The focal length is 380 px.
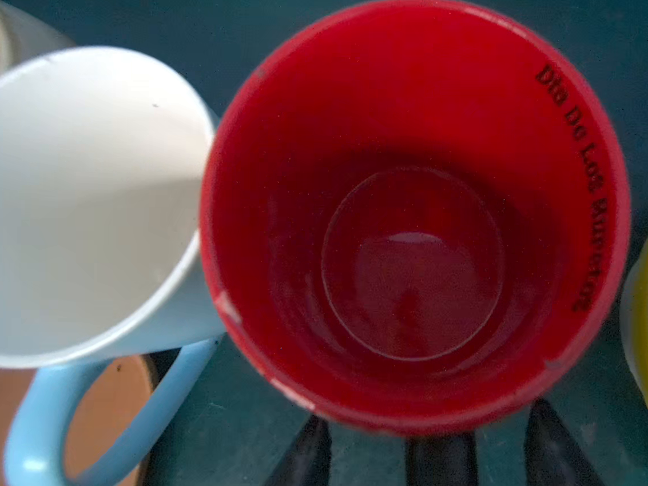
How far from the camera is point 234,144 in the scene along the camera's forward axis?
0.097 m

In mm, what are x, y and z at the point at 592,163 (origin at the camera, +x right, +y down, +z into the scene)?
(65, -18, 81)

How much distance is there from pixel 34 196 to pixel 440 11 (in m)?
0.134

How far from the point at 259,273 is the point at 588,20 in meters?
0.236

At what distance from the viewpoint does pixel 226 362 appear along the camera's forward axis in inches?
7.90

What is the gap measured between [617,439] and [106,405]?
0.768ft

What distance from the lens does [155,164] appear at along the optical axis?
152mm

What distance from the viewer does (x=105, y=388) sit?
0.686 feet

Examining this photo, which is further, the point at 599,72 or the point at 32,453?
the point at 599,72

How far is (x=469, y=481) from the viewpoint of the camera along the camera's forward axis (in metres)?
0.081

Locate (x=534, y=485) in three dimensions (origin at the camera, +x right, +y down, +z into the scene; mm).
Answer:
(50, 53, 85)

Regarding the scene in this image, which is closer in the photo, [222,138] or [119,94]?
[222,138]

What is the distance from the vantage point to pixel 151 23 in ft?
0.832

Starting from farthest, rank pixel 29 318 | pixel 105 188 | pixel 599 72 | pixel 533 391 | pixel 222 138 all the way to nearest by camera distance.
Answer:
1. pixel 599 72
2. pixel 105 188
3. pixel 29 318
4. pixel 222 138
5. pixel 533 391

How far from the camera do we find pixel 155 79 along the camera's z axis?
0.126m

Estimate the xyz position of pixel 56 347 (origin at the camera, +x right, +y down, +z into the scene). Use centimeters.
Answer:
(-6.6, 2.5, 11.8)

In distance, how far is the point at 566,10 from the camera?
0.200 m

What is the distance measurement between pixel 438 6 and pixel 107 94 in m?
0.105

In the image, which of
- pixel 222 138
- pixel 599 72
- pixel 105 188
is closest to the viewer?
pixel 222 138

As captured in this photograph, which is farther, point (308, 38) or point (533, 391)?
point (308, 38)

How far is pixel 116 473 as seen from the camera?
5.05 inches

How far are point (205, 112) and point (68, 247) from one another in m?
0.068

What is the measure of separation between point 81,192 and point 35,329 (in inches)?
1.86
